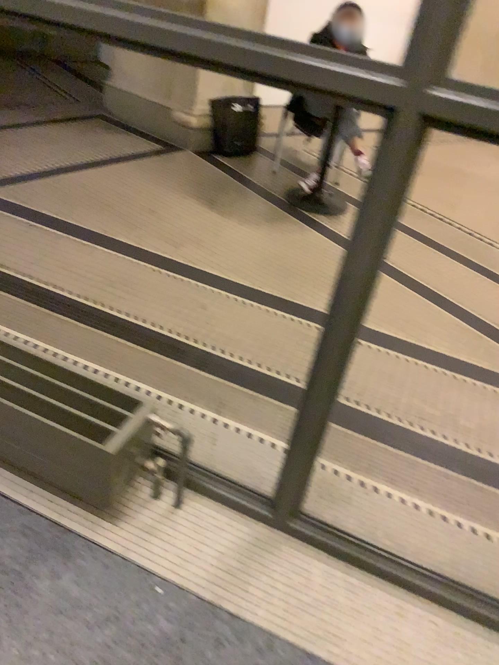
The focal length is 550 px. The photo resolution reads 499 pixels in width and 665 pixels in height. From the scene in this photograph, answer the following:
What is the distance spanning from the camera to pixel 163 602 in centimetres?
130

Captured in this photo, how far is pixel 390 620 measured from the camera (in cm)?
136

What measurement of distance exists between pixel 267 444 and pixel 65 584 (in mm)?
748

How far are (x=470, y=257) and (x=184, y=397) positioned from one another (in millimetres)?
1187

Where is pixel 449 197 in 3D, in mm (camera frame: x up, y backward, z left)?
(226, -974, -356)

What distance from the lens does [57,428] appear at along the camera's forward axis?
133cm

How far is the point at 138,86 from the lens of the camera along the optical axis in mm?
4219

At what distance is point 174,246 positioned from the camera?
285cm

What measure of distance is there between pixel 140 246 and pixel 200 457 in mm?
1383

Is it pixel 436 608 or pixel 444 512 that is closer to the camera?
pixel 436 608

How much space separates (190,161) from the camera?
3.95 metres

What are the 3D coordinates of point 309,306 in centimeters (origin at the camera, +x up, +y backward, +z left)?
(9, -254, -28)

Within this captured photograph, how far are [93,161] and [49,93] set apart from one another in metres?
1.73

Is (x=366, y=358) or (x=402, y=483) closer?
(x=402, y=483)

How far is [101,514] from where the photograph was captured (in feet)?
4.78

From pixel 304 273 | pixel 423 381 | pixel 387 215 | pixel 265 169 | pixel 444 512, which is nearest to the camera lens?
pixel 387 215

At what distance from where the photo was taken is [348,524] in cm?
160

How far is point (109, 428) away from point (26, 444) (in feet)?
0.92

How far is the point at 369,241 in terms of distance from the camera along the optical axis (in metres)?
1.06

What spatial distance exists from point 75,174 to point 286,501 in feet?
8.98

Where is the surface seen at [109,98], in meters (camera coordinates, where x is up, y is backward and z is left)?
(1.90, -4.61, 1.17)

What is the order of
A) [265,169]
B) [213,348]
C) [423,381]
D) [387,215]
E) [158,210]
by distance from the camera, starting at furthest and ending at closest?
1. [265,169]
2. [158,210]
3. [213,348]
4. [423,381]
5. [387,215]

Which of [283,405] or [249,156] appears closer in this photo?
[283,405]
